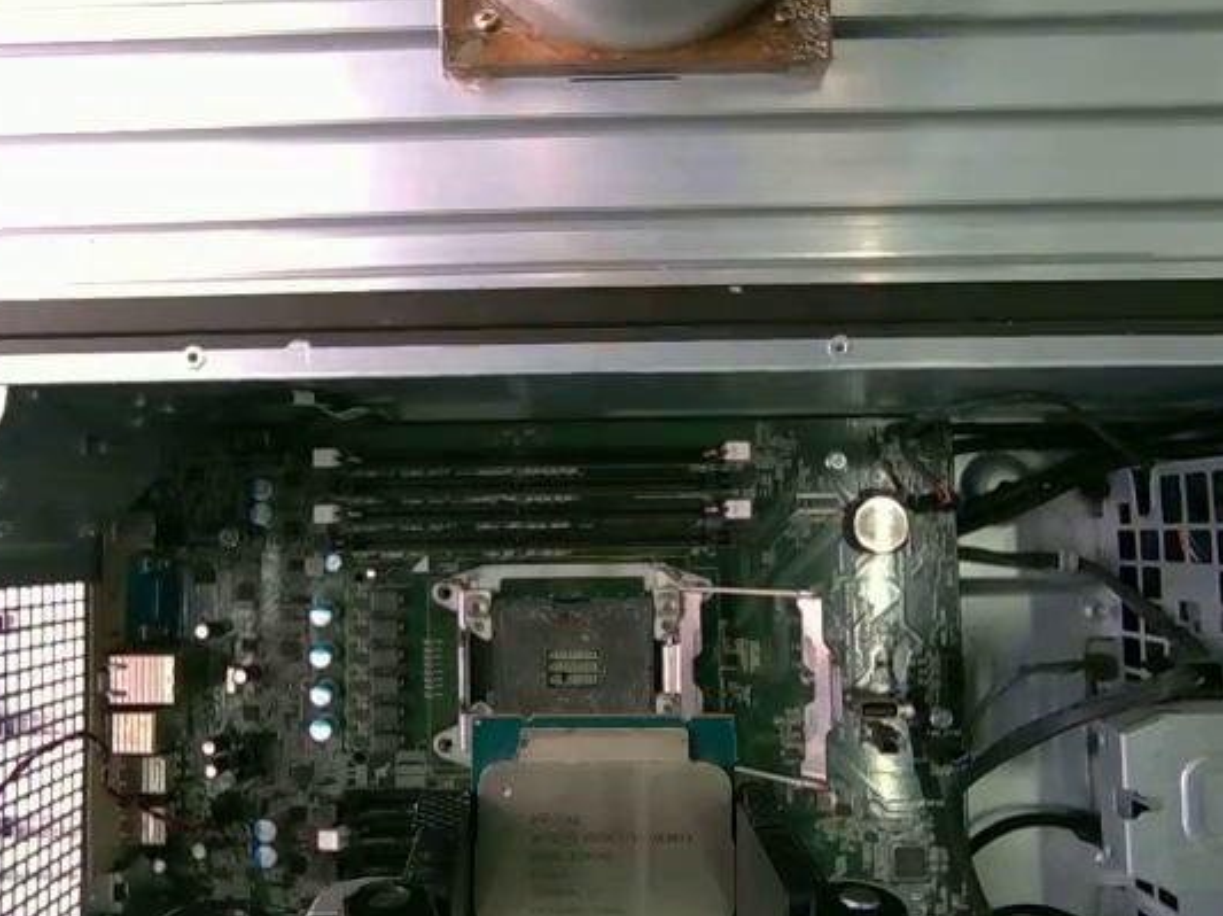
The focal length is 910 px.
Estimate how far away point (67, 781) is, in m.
0.29
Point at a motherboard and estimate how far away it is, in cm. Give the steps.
Position in the image: (352, 584)
Edge pixels: (111, 668), (960, 665)
Apparent span = sqrt((960 - 111)^2 + (668 - 665)^2) = 849 px
Physical span: about 30.0 cm
Distance from the camera = focal length * physical span / apparent span = 910 * 30.0 / 849 = 32.2 cm
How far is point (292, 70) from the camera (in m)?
0.37
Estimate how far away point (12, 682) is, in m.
0.26
